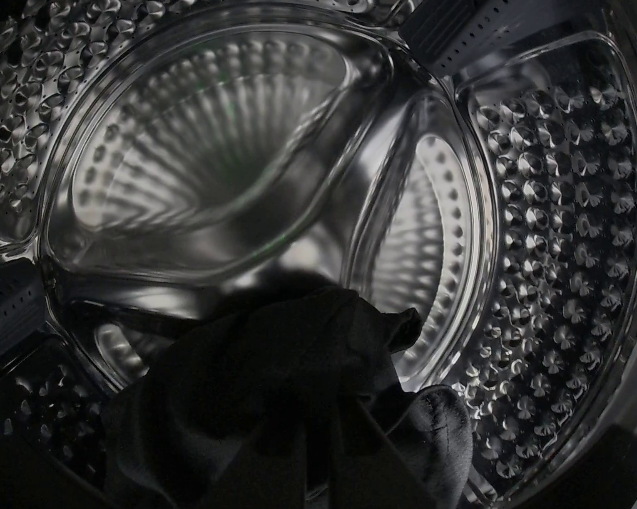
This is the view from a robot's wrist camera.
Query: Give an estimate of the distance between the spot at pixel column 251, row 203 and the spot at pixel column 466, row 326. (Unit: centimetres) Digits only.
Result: 29
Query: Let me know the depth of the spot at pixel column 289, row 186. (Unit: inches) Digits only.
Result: 6
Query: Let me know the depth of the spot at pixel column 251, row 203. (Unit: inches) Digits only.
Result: 6
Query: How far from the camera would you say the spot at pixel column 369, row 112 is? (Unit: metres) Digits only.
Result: 0.17
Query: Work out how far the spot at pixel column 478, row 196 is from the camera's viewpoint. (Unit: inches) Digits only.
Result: 9
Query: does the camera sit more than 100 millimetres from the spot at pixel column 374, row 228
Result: Yes.
